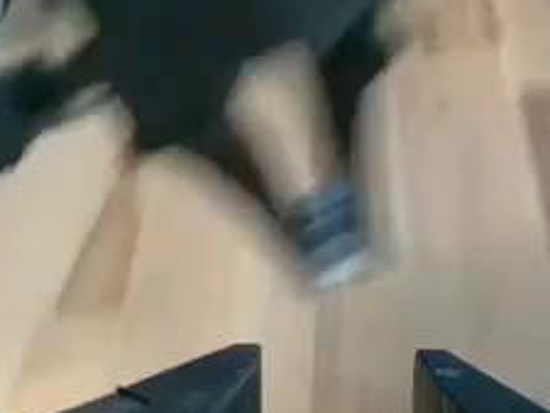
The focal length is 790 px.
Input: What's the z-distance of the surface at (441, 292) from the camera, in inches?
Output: 12.5
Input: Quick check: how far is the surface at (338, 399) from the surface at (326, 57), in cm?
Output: 14.1
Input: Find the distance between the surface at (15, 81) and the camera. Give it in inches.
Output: 8.0
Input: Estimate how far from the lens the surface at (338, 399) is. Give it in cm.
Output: 28.9
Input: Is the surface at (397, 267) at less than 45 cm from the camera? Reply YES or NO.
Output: YES
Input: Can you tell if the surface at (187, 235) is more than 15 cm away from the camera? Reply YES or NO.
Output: YES
